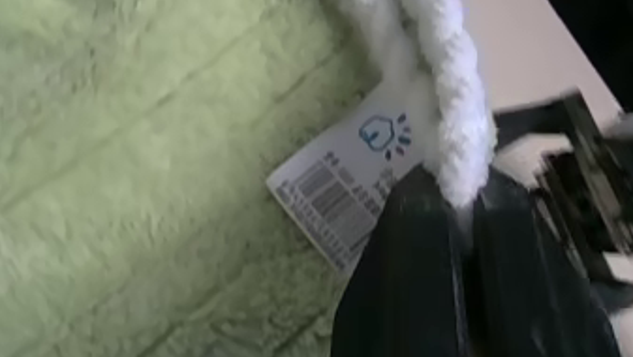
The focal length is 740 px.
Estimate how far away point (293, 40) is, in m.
0.121
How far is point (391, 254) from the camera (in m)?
0.089
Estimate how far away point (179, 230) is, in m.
0.121
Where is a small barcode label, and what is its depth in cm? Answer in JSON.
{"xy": [352, 177], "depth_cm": 11.8}
